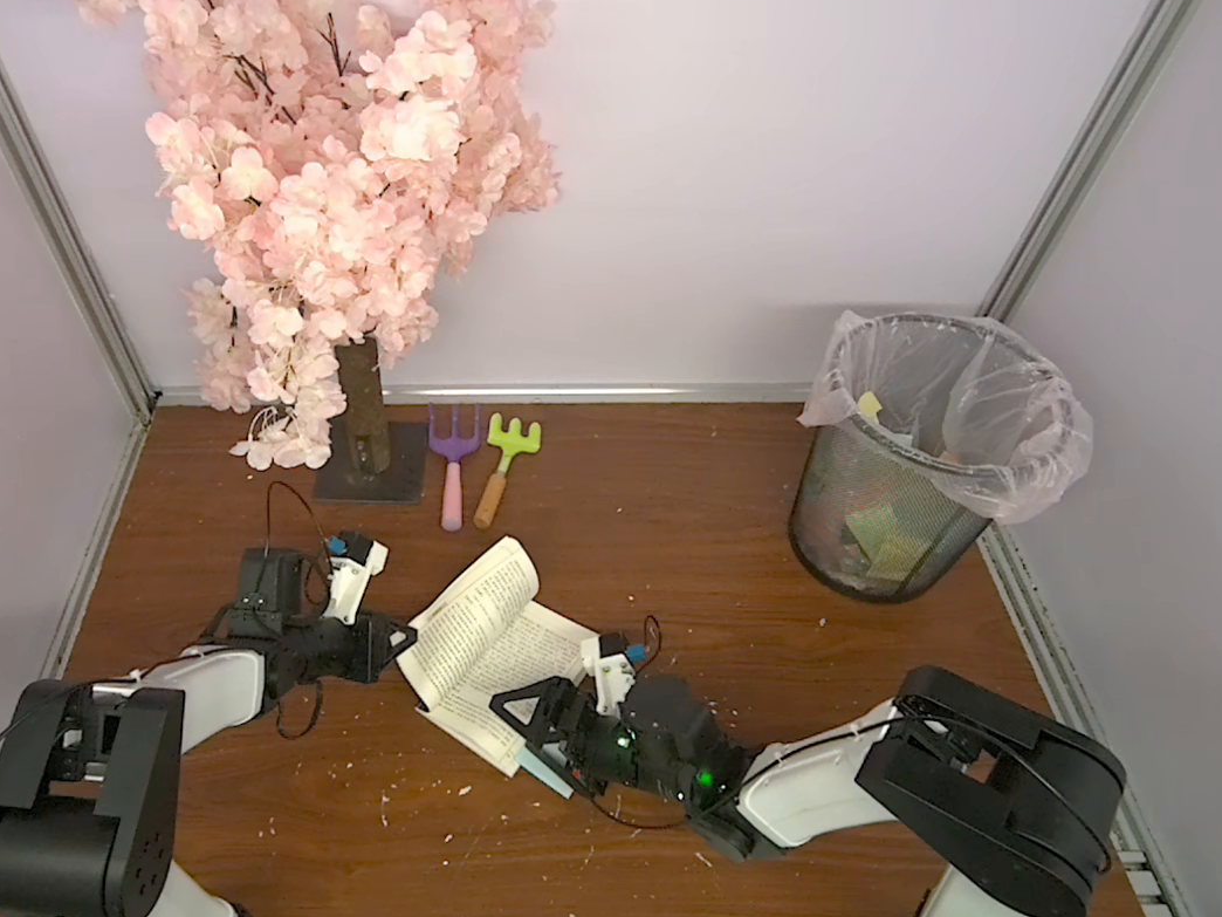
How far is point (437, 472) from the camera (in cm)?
114.8
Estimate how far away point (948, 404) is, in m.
0.972
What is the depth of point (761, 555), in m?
1.059
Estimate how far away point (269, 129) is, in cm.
76.9
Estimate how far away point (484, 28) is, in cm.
79.3
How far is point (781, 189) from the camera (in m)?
1.005
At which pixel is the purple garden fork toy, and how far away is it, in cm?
(453, 449), 116.9 cm
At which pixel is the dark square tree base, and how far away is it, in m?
(402, 479), 1.146 m
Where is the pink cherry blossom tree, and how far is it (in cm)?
(324, 157), 68.8 cm
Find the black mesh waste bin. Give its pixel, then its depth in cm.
(873, 518), 94.0 cm
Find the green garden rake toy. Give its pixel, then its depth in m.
(509, 440), 1.176 m
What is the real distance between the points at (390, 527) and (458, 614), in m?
0.204
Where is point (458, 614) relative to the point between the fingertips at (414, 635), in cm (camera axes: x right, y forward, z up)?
4.7, 0.2, 2.3
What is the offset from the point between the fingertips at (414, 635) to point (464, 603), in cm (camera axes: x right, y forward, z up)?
5.4, 0.4, 3.4
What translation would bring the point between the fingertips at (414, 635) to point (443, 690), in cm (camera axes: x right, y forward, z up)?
3.2, -2.3, -5.4
